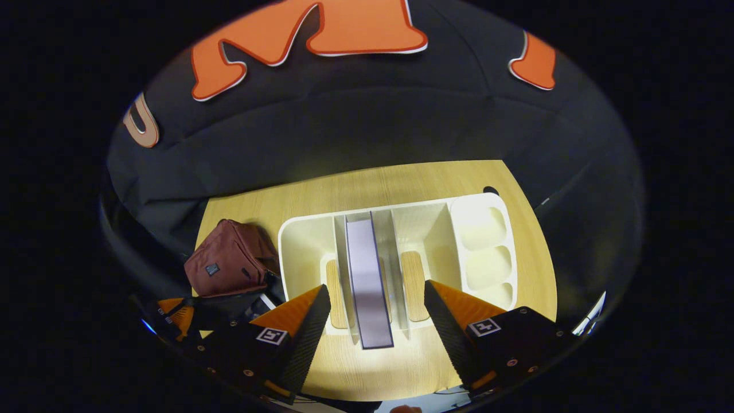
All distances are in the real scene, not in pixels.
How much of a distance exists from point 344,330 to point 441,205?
1.104ft

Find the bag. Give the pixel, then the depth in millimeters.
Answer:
[229,258], 342 millimeters

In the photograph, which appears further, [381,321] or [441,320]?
[381,321]

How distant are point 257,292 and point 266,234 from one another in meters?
0.242

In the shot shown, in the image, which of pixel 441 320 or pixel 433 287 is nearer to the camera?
pixel 441 320

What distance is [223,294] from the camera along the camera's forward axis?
208 millimetres

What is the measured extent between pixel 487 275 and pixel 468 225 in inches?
3.78

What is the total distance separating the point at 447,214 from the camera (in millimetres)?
261

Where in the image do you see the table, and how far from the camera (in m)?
(373, 183), 0.518 m

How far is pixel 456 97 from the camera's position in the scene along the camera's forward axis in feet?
0.822

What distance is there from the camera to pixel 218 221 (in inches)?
19.61

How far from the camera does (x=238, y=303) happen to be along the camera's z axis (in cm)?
23.3

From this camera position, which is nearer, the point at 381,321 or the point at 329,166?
the point at 381,321

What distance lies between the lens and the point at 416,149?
1.445 ft

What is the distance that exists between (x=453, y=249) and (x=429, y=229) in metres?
0.099

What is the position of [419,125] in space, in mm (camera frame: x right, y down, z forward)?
(107, -203, 341)

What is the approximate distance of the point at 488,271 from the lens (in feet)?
0.751

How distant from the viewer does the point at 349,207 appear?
485mm

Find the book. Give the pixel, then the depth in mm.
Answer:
(367,281), 163 mm

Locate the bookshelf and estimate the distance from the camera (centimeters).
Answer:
(304,241), 31.1 centimeters

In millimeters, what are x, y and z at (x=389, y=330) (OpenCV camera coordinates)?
(19, 122, 136)
